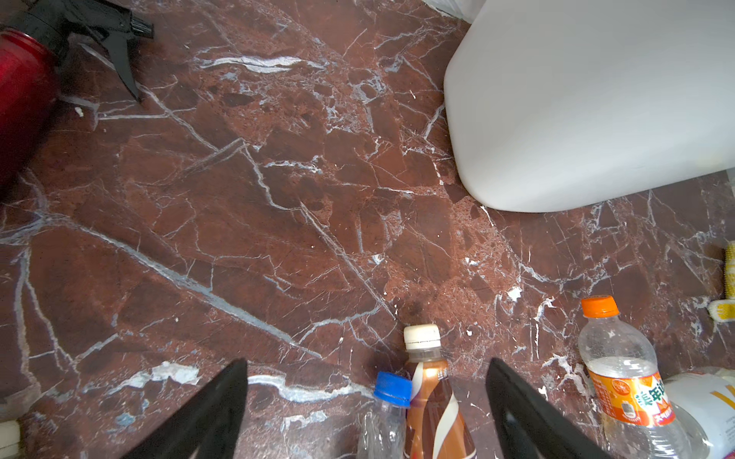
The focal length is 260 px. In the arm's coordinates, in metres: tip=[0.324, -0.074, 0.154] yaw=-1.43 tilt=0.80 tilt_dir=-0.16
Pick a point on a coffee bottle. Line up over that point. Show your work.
Coffee bottle: at (431, 397)
Where the gripper would land: (315, 339)
Gap right in the image ≈ 0.089 m
Gap up in the image ≈ -0.041 m
Image right, in the arm's axes = (cos(yaw), sin(yaw)) = (cos(-1.43), sin(-1.43)) = (0.140, -0.990)
Image up, in the arm's axes = (-sin(yaw), cos(yaw)) = (0.990, 0.140)
Move = gap right × image right + gap up × image up = 0.089 × (0.140, -0.990) + (-0.041) × (0.990, 0.140) = (-0.028, -0.094) m
Target = tip + move = (0.324, -0.074) + (-0.028, -0.094) = (0.296, -0.168) m
Distance to move = √((-0.028)² + (-0.094)²) = 0.098 m
Lined up before the move (within 0.02 m)? 0.098 ≥ 0.02, so no
